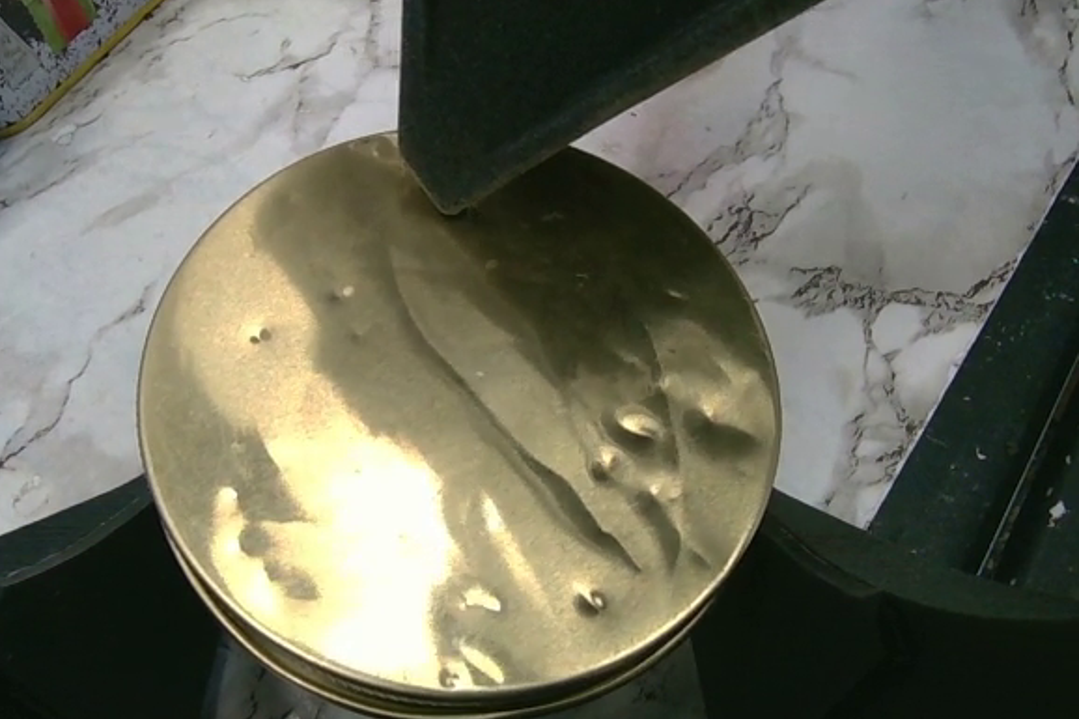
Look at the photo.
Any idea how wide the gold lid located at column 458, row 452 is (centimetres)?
Looks like 8.0 cm.
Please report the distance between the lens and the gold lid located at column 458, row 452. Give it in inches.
The camera is 3.5 in from the gold lid located at column 458, row 452.
